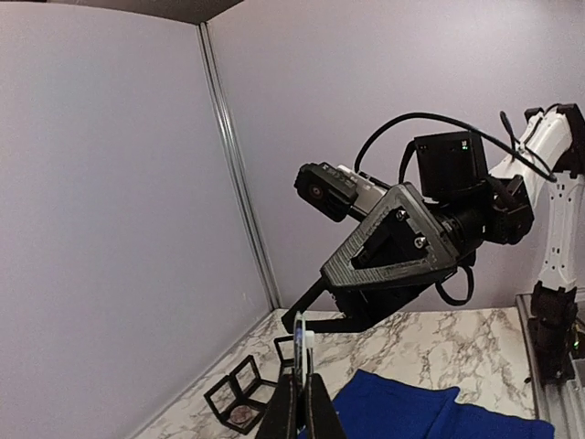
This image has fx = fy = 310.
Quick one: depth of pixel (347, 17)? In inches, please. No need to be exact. About 25 in.
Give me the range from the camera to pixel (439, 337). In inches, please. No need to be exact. About 24 in.
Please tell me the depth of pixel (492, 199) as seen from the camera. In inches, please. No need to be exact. About 10 in.
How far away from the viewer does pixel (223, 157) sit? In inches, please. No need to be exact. About 34 in.
